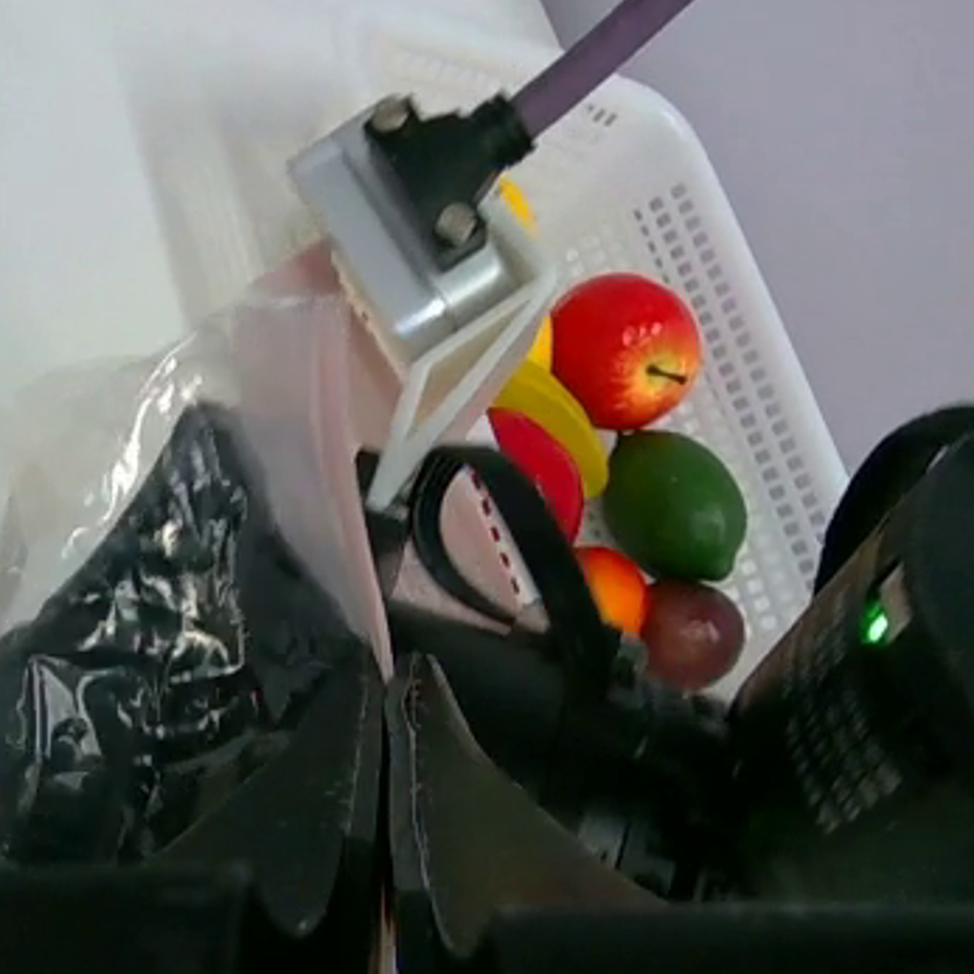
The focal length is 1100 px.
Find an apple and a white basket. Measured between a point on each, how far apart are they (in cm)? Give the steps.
Apple: pixel (624, 332), depth ~ 54.8 cm
White basket: pixel (624, 192), depth ~ 62.3 cm
Difference in the image plane ~ 9.6 cm
Depth difference = 62.3 - 54.8 = 7.5 cm
Distance = sqrt(difference in the image plane**2 + depth difference**2) = sqrt(9.6**2 + 7.5**2) = 12.2 cm
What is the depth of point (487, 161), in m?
0.16
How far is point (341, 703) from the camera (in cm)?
12.4
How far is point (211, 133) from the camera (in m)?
0.53
